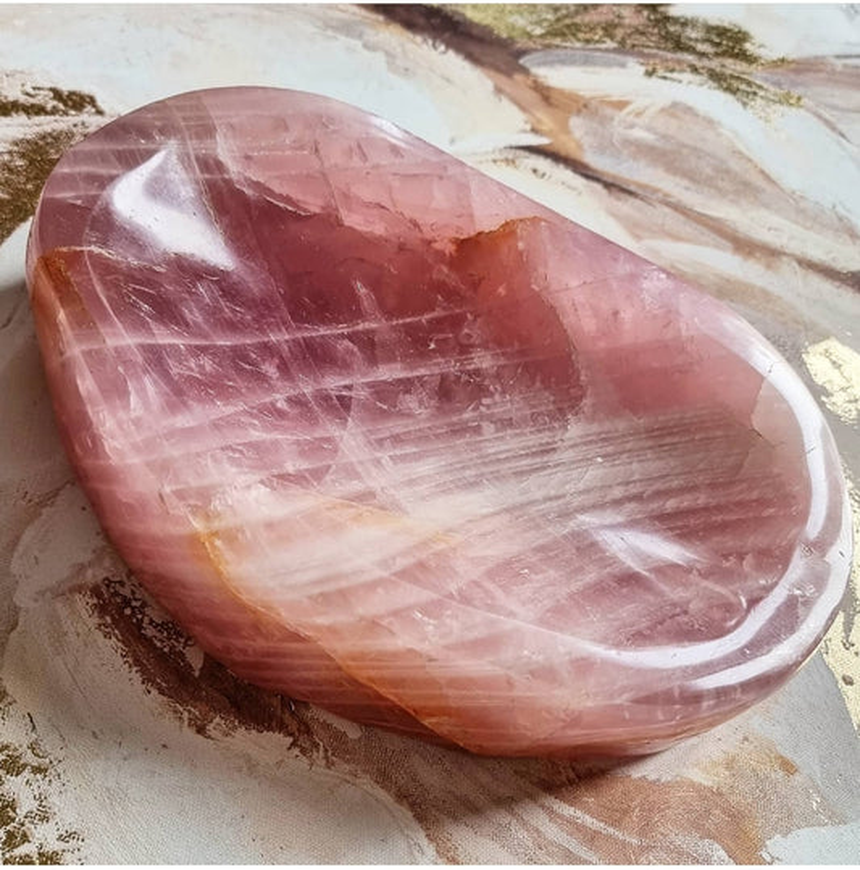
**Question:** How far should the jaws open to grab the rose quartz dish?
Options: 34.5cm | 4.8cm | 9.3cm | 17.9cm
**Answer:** 9.3cm

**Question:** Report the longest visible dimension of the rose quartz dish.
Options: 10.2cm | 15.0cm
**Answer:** 15.0cm

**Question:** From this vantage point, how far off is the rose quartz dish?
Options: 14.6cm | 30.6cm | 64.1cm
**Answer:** 30.6cm

